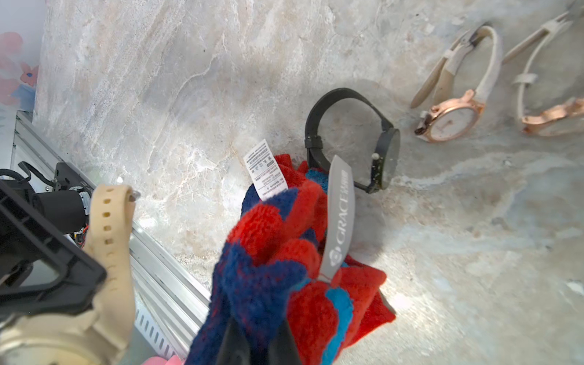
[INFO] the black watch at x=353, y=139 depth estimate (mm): 206
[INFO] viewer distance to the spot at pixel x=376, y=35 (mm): 192
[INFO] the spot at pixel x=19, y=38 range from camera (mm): 410
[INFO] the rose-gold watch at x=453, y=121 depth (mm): 167
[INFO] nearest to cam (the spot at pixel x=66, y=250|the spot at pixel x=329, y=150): spot at pixel x=66, y=250
